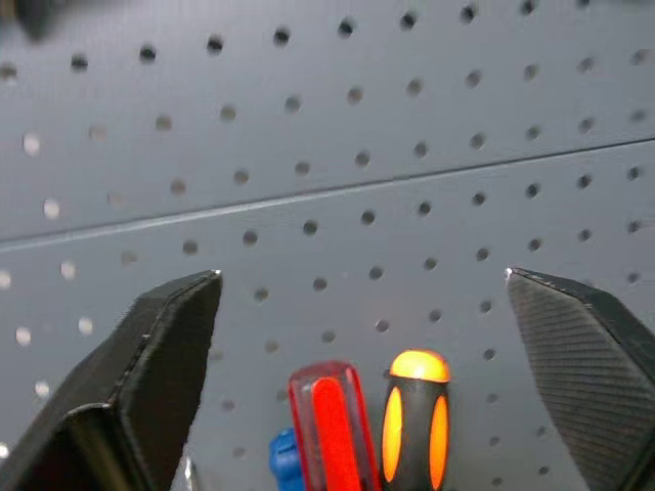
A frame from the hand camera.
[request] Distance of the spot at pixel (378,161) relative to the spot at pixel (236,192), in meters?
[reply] 0.064 m.
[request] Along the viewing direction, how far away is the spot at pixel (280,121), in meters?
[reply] 0.173 m.
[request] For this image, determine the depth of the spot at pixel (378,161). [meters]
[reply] 0.181 m.
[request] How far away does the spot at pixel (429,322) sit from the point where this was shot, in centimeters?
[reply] 19.6 cm.
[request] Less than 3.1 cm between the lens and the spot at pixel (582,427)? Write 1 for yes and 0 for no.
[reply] 0
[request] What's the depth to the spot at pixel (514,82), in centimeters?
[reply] 18.1 cm.
